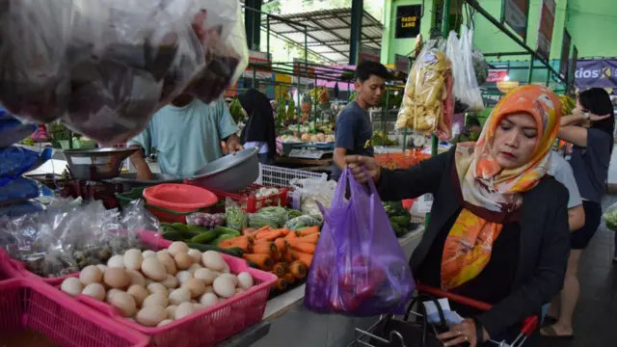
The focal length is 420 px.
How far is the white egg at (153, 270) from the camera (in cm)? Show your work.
Opposite edges: (140, 268), (165, 268)
Physical span ≈ 8.3 cm
Span in the image = 165 − 140 = 25 px
Depth = focal length × physical span / span in the image = 420 × 8.3 / 25 = 139.4 cm
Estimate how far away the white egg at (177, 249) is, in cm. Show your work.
Opposite edges: (167, 250), (187, 245)
Physical span ≈ 7.9 cm
Span in the image = √((187 − 167)² + (250 − 245)²) = 21 px
Depth = focal length × physical span / span in the image = 420 × 7.9 / 21 = 158.0 cm
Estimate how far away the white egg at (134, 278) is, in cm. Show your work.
Opposite edges: (126, 269), (145, 285)
Physical span ≈ 8.3 cm
Span in the image = √((145 − 126)² + (285 − 269)²) = 25 px
Depth = focal length × physical span / span in the image = 420 × 8.3 / 25 = 139.4 cm
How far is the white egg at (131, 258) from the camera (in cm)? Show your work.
Opposite edges: (133, 248), (133, 269)
Physical span ≈ 7.3 cm
Span in the image = 269 − 248 = 21 px
Depth = focal length × physical span / span in the image = 420 × 7.3 / 21 = 146.0 cm
